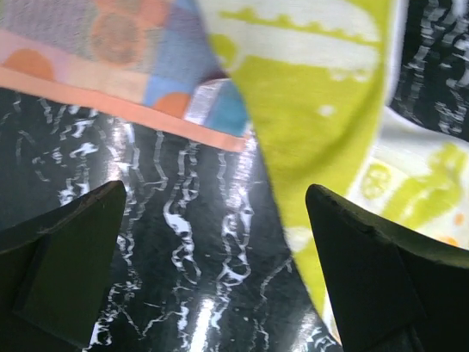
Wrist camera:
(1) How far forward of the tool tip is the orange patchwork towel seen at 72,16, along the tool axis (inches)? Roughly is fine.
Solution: The orange patchwork towel seen at 72,16 is 6 in ahead.
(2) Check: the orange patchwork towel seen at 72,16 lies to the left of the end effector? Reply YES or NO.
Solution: YES.
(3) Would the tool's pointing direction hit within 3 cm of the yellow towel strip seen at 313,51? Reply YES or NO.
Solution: NO.
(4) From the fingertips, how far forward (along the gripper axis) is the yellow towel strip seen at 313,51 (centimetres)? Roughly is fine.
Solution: 12 cm ahead.
